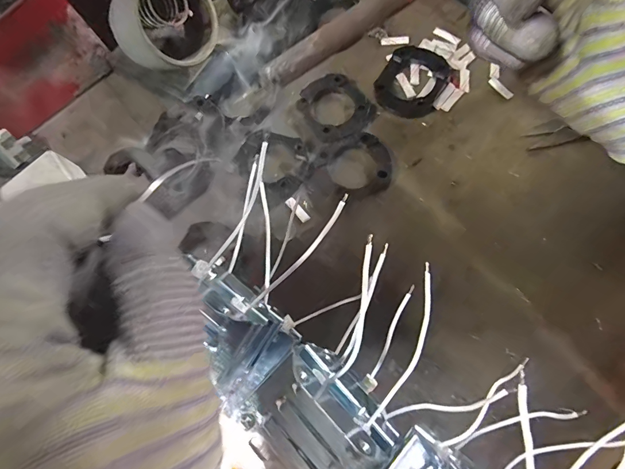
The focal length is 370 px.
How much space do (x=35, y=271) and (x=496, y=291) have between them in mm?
251

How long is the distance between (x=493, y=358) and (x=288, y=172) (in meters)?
0.195

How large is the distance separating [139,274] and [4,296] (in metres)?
0.032

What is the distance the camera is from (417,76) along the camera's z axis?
0.306 m

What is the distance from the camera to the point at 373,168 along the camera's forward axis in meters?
0.290

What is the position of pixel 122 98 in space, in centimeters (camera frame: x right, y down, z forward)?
(-17.5, -12.6, 34.2)

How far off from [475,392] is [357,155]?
18.5cm

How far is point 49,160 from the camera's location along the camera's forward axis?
0.286 m

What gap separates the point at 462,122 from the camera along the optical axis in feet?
0.958

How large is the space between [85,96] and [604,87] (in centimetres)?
39.6

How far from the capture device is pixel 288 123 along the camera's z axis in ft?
1.015

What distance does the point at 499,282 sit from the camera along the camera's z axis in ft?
0.825

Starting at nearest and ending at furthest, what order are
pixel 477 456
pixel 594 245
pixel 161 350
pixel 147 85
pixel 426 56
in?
pixel 161 350, pixel 477 456, pixel 594 245, pixel 426 56, pixel 147 85

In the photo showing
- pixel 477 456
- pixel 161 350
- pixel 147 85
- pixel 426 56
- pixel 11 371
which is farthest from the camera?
pixel 147 85

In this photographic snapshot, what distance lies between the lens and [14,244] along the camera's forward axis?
0.284ft

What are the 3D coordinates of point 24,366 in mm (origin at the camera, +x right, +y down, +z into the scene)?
(-62, 28, 80)

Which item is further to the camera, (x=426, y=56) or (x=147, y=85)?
(x=147, y=85)

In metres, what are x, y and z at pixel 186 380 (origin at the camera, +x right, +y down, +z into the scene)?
(-0.036, 0.041, 0.105)

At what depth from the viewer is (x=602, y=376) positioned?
0.228 metres

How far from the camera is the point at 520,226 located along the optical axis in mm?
265

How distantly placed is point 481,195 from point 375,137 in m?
0.090

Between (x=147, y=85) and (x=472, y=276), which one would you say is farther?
(x=147, y=85)

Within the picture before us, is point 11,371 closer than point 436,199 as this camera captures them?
Yes
